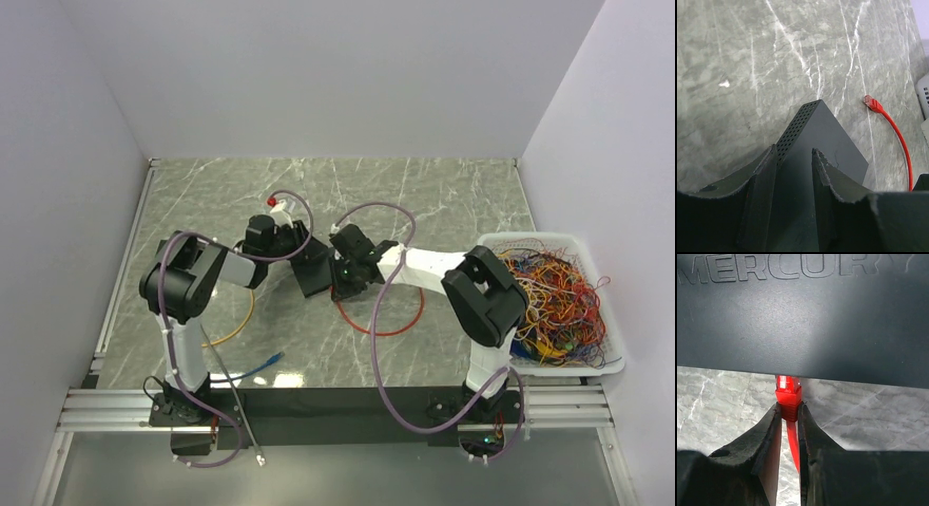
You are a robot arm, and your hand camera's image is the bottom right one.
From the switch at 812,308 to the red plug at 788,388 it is 5 centimeters.
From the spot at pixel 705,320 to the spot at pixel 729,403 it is 8 centimeters.
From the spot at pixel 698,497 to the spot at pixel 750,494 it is 3 centimeters.
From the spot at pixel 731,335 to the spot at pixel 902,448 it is 12 centimeters.
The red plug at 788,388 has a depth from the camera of 13 centimeters.
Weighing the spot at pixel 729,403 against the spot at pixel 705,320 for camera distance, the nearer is the spot at pixel 705,320.
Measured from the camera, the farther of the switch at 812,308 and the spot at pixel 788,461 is the spot at pixel 788,461.
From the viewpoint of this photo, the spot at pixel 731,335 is 11 centimeters away.
